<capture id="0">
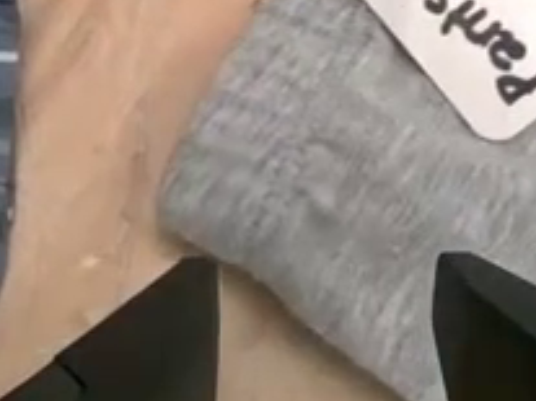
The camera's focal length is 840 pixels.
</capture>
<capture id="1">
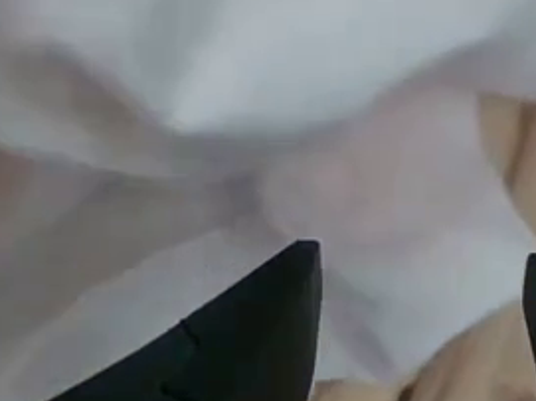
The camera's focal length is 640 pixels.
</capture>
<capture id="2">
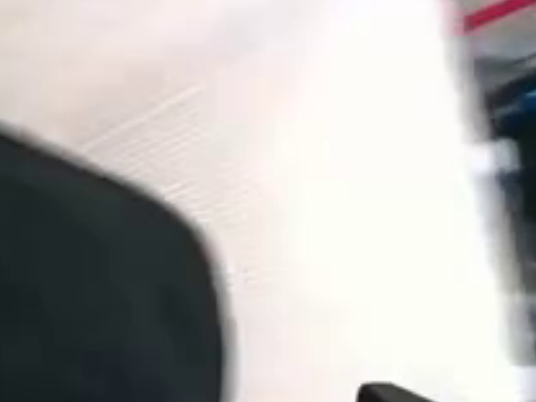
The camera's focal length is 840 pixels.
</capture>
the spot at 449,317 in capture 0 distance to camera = 0.10 m
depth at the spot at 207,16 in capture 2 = 0.30 m
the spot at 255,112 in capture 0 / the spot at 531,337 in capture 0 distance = 0.08 m
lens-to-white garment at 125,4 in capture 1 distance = 0.13 m
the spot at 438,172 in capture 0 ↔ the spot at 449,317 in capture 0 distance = 0.05 m
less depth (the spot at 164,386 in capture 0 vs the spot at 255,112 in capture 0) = The spot at 164,386 in capture 0
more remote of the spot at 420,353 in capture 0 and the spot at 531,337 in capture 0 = The spot at 420,353 in capture 0
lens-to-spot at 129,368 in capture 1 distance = 0.07 m
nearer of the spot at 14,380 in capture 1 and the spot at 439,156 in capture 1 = The spot at 14,380 in capture 1
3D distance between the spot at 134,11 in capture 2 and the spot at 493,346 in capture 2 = 0.16 m
